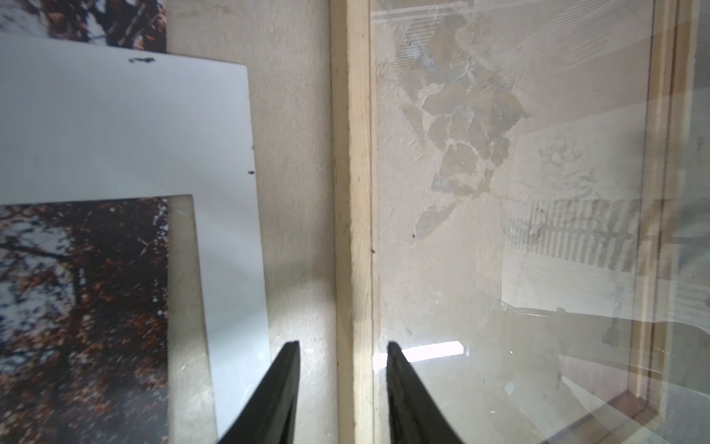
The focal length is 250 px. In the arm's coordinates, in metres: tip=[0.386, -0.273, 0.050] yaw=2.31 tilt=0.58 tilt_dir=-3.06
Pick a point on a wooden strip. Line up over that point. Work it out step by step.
Wooden strip: pixel (361, 383)
Where the gripper would land: (318, 324)
Offset right in the image ≈ 0.015 m
Offset up in the image ≈ -0.021 m
Image right, in the arm's axes = (cos(yaw), sin(yaw)) = (cos(2.31), sin(2.31)) = (-0.674, 0.739)
Image up, in the arm's axes = (-sin(yaw), cos(yaw)) = (-0.739, -0.674)
Move = offset right × image right + offset up × image up = 0.015 × (-0.674, 0.739) + (-0.021) × (-0.739, -0.674) = (0.005, 0.025) m
Target = tip + move = (0.386, -0.273) + (0.005, 0.025) = (0.391, -0.248) m
Distance to move = √(0.005² + 0.025²) = 0.025 m
Lined up to begin with (within 0.02 m)? 0.025 ≥ 0.02, so no
